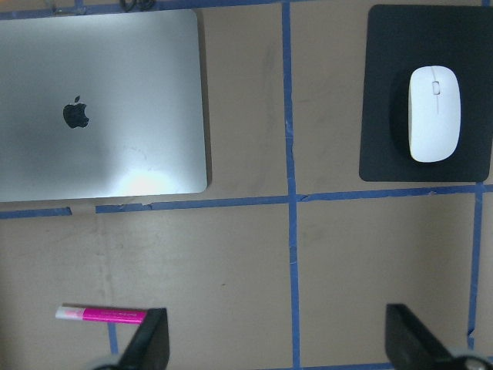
Set the gripper width for the mouse: how wide is it, in cm?
Answer:
6.0 cm
What's the camera's distance to the mouse, in cm?
Answer:
41.3 cm
How long is the mouse in reality, in cm?
Answer:
11.2 cm
